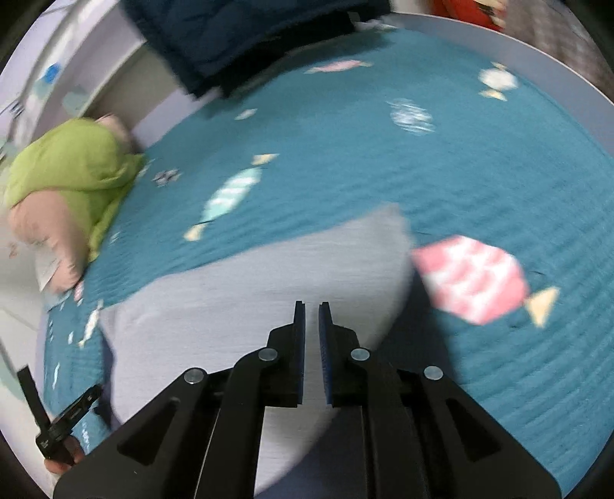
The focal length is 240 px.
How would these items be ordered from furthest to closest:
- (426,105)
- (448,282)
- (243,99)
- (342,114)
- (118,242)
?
(243,99) > (118,242) > (342,114) > (426,105) > (448,282)

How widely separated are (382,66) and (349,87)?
0.388 feet

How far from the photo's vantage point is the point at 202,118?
660mm

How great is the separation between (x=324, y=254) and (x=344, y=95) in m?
0.33

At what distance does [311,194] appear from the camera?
0.26 m

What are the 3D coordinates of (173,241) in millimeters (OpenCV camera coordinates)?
(-216, -14, 342)

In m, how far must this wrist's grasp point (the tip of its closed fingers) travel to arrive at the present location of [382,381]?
0.07

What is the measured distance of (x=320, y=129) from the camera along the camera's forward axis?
324 millimetres

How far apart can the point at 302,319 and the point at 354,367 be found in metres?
0.04

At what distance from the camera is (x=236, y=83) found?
0.54 metres

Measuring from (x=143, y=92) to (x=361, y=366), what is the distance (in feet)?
3.66

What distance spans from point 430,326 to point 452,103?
0.31 meters

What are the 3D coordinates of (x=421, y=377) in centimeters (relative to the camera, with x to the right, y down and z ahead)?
(3.9, 4.3, 6.4)

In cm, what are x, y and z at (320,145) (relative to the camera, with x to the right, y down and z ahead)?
(1.9, -14.3, 30.4)

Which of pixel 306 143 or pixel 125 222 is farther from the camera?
pixel 125 222

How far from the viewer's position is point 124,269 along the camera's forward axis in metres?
0.39

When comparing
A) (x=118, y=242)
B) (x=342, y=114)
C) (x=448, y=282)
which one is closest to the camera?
(x=448, y=282)

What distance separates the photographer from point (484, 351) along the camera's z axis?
0.12 m

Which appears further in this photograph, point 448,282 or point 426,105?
point 426,105

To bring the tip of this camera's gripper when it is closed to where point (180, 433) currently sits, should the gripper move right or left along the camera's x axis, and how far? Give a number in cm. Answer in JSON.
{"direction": "left", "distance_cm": 3.4}

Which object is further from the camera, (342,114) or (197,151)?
(197,151)

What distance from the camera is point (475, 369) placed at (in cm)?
11.5

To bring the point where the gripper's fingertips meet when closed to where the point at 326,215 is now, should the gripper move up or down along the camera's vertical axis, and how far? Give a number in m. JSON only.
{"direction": "up", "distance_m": 0.071}

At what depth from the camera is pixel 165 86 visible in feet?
2.12

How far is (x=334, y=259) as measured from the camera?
192 mm

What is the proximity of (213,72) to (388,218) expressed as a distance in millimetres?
535

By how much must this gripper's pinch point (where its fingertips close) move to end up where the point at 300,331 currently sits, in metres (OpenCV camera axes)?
(-0.004, -0.002, -0.032)
